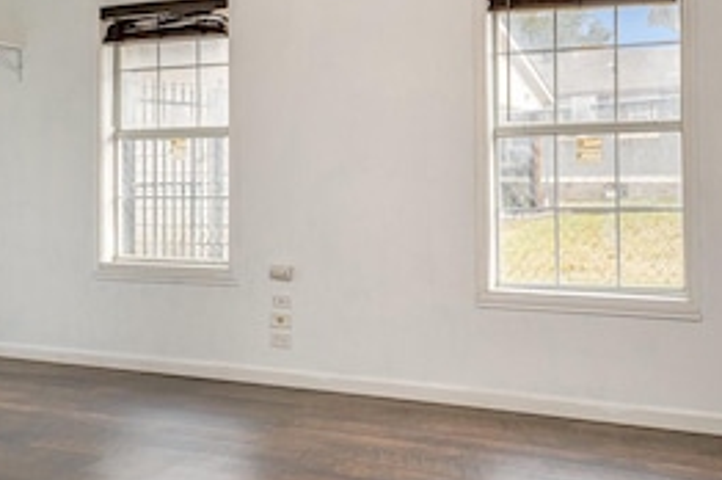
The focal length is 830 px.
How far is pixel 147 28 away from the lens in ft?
16.1

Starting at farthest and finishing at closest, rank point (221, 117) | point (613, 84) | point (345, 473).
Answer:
point (221, 117), point (613, 84), point (345, 473)

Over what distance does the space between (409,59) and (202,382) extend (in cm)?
213

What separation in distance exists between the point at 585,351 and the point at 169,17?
3.00 metres

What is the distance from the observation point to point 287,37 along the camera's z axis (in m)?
4.49

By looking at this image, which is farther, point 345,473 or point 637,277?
point 637,277

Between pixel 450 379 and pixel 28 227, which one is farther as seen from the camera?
pixel 28 227

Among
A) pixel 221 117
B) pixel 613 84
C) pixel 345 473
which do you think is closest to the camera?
pixel 345 473

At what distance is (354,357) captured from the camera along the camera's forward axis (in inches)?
175

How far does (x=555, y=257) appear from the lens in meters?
4.03

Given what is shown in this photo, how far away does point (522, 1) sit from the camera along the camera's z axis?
13.0ft

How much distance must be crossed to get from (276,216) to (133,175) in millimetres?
1102

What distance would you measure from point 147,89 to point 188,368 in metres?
1.69

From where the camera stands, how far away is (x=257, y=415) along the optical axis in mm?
4054

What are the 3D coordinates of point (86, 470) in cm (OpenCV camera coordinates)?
(-106, 89, 334)

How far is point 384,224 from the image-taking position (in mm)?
4321

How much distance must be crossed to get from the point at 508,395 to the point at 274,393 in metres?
1.25

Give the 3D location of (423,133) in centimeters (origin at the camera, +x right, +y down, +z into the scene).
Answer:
(33, -55, 419)

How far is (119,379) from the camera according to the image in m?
4.79

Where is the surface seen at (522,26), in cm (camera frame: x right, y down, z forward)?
(81, -107, 403)

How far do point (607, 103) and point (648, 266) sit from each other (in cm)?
80

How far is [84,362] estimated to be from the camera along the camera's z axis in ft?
16.9

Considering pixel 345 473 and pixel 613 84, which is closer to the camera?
pixel 345 473
